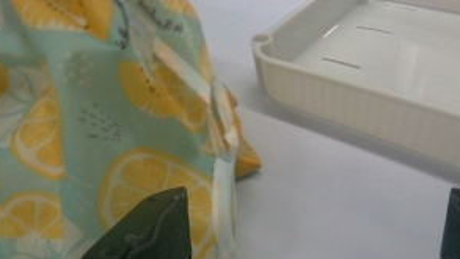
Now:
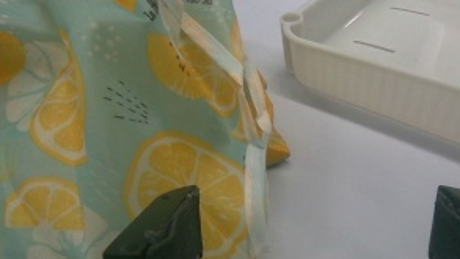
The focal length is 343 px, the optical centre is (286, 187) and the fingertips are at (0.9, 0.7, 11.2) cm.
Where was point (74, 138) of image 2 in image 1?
[55, 154]
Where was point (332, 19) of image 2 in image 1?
[301, 39]
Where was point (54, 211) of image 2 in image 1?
[42, 221]
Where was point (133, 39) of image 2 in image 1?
[105, 66]
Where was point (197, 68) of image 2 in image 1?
[169, 88]
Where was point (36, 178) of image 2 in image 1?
[22, 192]
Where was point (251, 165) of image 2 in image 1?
[219, 177]
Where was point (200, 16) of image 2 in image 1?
[171, 41]
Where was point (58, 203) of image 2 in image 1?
[45, 214]
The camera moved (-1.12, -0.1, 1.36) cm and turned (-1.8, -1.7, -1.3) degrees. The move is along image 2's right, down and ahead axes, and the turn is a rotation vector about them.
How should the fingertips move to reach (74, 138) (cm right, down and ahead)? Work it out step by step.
In image 1: (55, 154)
Lens distortion: small
With the camera's turn undone = (55, 154) rotated by (1.8, 1.7, 1.3) degrees = (70, 139)
Disparity in x = 70 − 74 = -4 px, too small to triangulate
Depth by eye ≈ 12.2 cm
Right of the camera = (x − centre x) × depth / focal length = (74 − 286) × 12.2 / 343 = -7.5 cm
Down from the camera = (y − centre y) × depth / focal length = (138 − 187) × 12.2 / 343 = -1.7 cm
From the fingertips = (right, down, depth) − fingertips = (-7.5, -1.7, 12.2) − (0.9, 0.7, 11.2) = (-8.4, -2.4, 1.0) cm
Would the fingertips close on that exact spot? no
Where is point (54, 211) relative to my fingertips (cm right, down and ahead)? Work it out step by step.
In image 1: (42, 221)
Lens distortion: small
With the camera's turn undone = (42, 221) rotated by (1.8, 1.7, 1.3) degrees = (57, 204)
Disparity in y = 204 − 211 = -7 px, too small to triangulate
Depth by eye ≈ 11.9 cm
Right of the camera ≈ -8.2 cm
Down from the camera ≈ 0.8 cm
From the fingertips = (right, down, depth) − fingertips = (-8.2, 0.8, 11.9) − (0.9, 0.7, 11.2) = (-9.1, 0.1, 0.7) cm
Would the fingertips close on that exact spot? no
